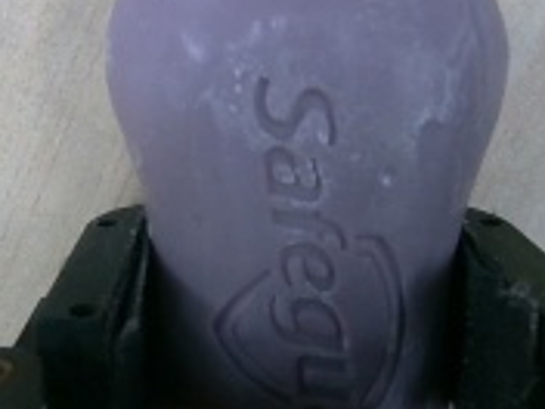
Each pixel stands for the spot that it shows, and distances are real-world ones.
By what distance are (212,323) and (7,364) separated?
0.068 ft

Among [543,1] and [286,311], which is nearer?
[286,311]

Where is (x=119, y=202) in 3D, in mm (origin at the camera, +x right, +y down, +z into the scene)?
(-24, 0, 106)

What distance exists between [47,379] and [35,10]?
5.8 centimetres

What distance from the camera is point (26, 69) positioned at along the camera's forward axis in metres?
0.100

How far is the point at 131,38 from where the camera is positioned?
6.9 centimetres

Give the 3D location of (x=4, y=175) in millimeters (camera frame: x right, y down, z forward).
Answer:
(-42, -5, 103)

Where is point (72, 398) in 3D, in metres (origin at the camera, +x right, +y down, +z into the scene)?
(-0.020, 0.020, 0.067)

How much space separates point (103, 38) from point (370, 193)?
0.055 m

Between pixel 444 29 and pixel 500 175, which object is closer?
pixel 444 29

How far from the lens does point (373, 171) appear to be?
0.065 metres

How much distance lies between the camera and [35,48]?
10.0 centimetres

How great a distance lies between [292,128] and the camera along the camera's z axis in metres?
0.064

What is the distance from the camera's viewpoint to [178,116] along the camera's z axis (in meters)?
0.066

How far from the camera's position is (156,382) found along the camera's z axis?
7.9cm

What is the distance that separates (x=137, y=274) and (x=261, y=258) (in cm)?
1.9

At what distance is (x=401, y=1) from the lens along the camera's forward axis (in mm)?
66

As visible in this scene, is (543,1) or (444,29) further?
(543,1)

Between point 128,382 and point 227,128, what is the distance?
0.096ft

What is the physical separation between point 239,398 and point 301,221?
0.020 metres

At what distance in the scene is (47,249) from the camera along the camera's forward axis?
106mm
